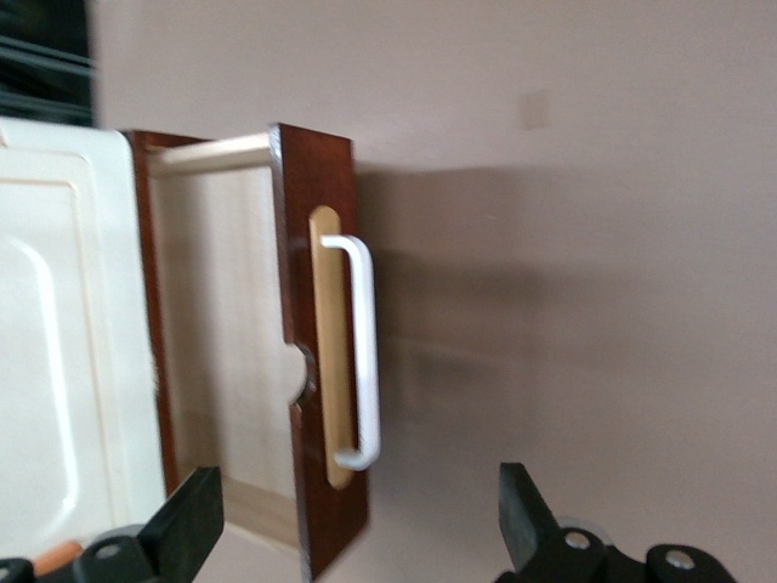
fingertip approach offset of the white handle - 17 centimetres
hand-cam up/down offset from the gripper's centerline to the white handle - Down: 10 centimetres
